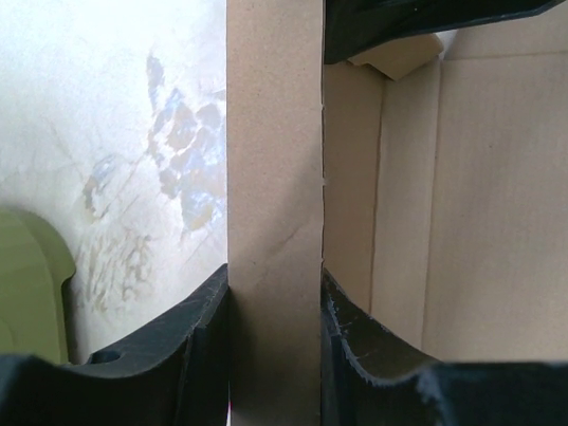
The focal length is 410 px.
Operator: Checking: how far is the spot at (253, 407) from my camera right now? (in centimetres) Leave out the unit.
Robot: 12.2
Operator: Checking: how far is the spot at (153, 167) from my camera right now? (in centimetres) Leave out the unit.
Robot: 27.5
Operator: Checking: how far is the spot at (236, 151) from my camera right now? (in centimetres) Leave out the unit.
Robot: 11.1
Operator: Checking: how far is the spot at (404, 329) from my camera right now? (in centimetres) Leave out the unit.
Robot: 22.8
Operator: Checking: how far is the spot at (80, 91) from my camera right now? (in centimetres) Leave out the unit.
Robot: 28.9
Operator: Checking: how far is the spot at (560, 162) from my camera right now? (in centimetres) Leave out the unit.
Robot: 19.1
